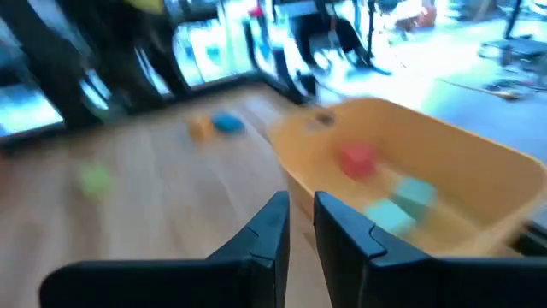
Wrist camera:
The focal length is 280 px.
Q: Poking the teal block at (385, 212) so it moves away from the image's vertical centre line: right or left side?
A: Left.
Q: From the viewpoint of someone facing the lens, which side is the cube at (355, 154) on when compared to the small blue block at (228, 124), left or right?
A: Left.
Q: In a left-right flipped copy of this picture, which side would the small blue block at (228, 124) be on relative to the cube at (355, 154), right or left?
A: Right.
Q: To reach the teal block at (385, 212) from the image centre, should the gripper move away from or towards the image's right edge?
A: Towards.
Q: Would the lens need a longer focus distance for the teal block at (385, 212) than for the small blue block at (228, 124)?
A: No.
